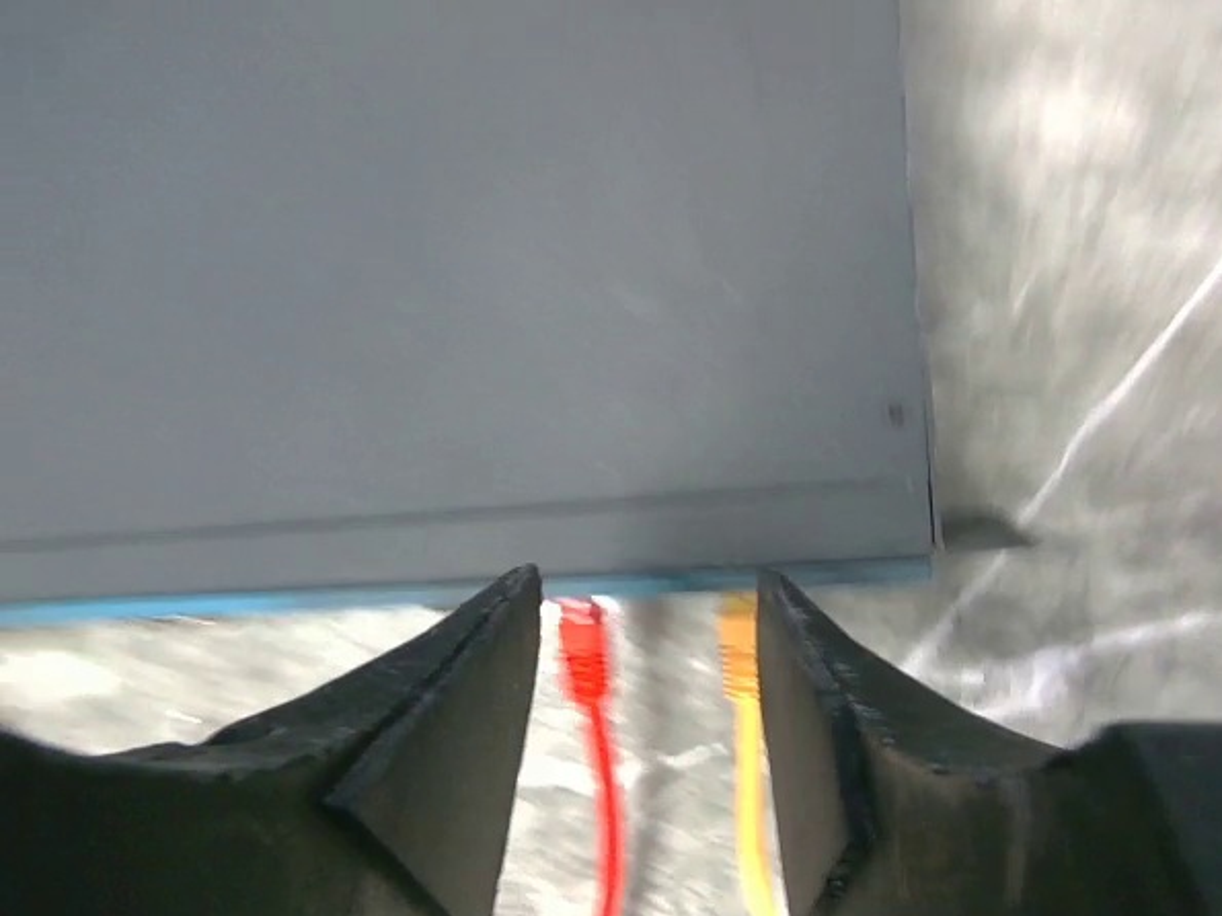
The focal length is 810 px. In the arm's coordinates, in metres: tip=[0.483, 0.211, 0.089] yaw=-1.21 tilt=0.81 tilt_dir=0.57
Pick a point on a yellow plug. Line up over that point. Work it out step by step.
Yellow plug: at (738, 627)
Where the gripper would land: (673, 564)
Offset right in the picture ≈ 0.012 m
Offset up in the picture ≈ -0.016 m
Picture right, in the arm's axes = (cos(yaw), sin(yaw)) = (cos(-1.21), sin(-1.21)) = (0.353, -0.936)
Picture up, in the arm's axes = (-sin(yaw), cos(yaw)) = (0.936, 0.353)
Move = offset right · picture right + offset up · picture up = 0.012 · (0.353, -0.936) + (-0.016) · (0.936, 0.353) = (-0.011, -0.017) m
New position = tip + move = (0.483, 0.211) + (-0.011, -0.017) = (0.472, 0.194) m
Distance to move = √((-0.011)² + (-0.017)²) = 0.02025 m
Already lined up (within 0.02 m)? 0.02025 ≥ 0.02, so no
